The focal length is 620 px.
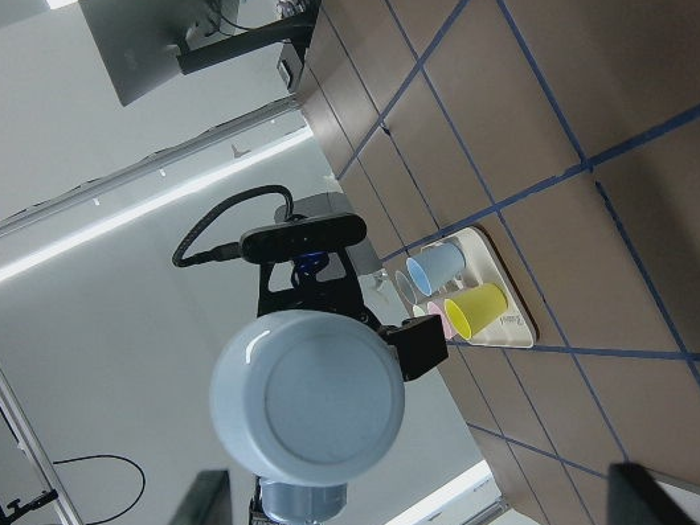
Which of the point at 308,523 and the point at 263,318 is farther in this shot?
the point at 308,523

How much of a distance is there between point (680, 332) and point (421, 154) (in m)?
0.53

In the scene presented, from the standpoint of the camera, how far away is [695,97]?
0.50 meters

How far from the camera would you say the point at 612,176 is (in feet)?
2.10

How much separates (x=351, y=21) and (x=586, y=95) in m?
0.56

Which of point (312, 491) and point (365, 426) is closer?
point (365, 426)

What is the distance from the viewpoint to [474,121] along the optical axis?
843mm

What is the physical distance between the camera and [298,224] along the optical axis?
1.412ft

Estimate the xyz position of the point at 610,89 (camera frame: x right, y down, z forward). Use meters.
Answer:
(0.251, -0.167, 0.583)

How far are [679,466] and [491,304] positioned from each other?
354 mm

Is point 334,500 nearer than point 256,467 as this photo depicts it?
No

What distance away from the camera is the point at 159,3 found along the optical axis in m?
1.20

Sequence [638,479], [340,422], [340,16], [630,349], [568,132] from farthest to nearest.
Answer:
[340,16], [630,349], [568,132], [340,422], [638,479]

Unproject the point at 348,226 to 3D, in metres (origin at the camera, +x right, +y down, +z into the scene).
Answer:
(-0.001, -0.025, 0.436)

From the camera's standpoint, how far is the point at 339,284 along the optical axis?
0.42 metres

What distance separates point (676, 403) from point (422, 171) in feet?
1.81

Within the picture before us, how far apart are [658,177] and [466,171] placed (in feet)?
1.24

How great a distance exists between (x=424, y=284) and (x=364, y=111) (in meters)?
0.36

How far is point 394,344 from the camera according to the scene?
33.9cm

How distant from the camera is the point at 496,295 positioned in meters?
1.01

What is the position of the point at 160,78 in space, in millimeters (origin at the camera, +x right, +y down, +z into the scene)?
(-432, -421, 1419)

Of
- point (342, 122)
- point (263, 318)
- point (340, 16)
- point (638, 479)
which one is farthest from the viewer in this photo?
point (342, 122)

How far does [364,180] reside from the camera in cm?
140.2
